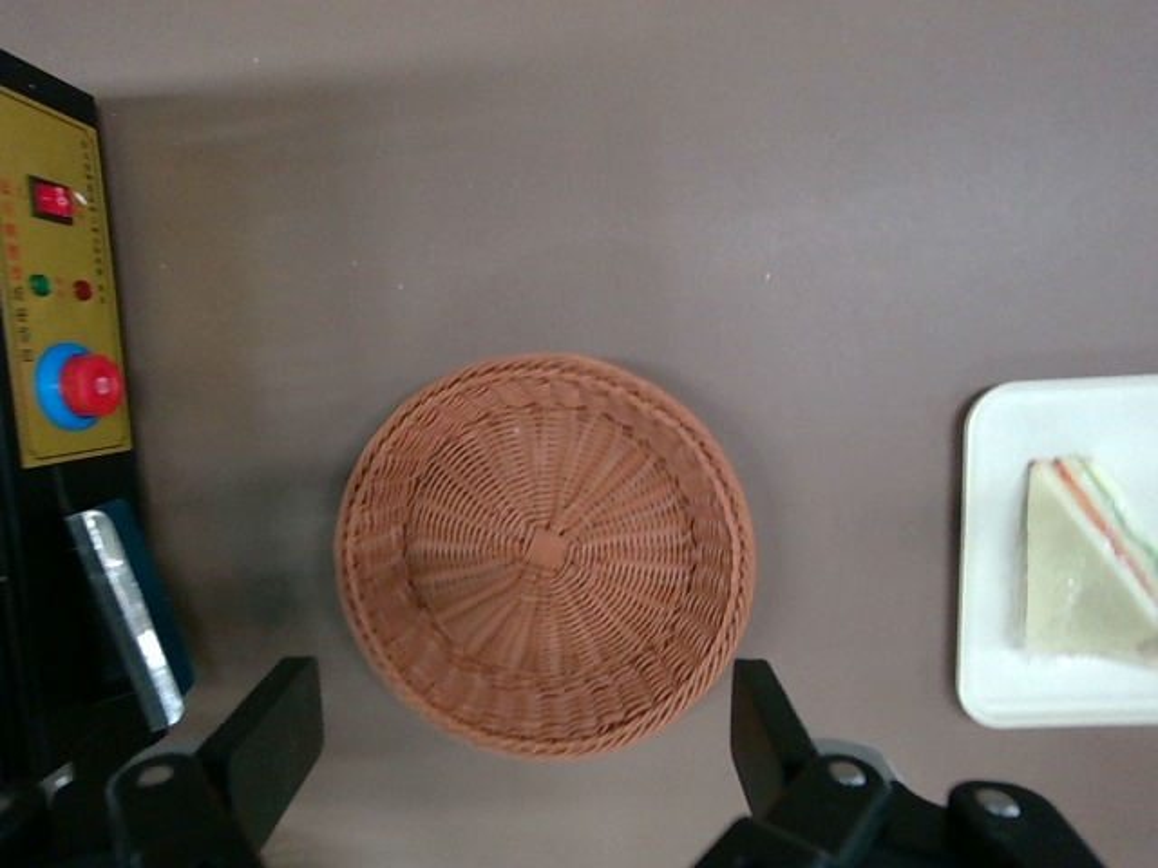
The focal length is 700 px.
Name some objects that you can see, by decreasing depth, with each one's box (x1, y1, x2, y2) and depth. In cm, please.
1. round wicker basket: [335, 354, 755, 756], 52.5 cm
2. sandwich: [1026, 456, 1158, 660], 51.9 cm
3. white square plate: [957, 376, 1158, 729], 50.4 cm

